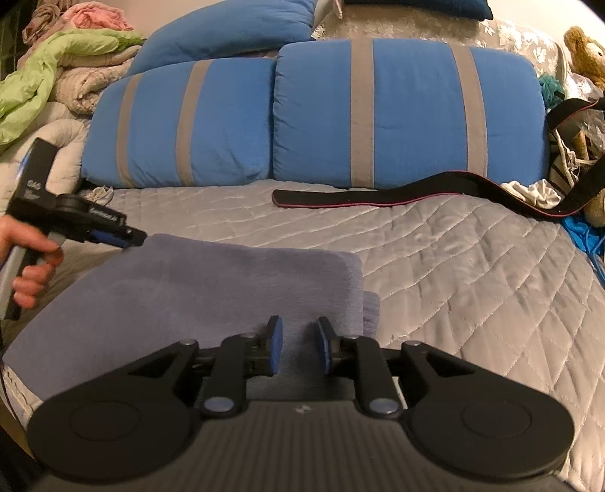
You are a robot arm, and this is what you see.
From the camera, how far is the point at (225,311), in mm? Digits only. 168
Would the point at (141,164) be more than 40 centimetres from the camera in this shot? yes
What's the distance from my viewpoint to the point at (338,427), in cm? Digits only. 4.9
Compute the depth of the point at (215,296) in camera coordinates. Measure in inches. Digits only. 7.1
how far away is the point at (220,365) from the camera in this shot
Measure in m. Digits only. 0.074
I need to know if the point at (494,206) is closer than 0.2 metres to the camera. no
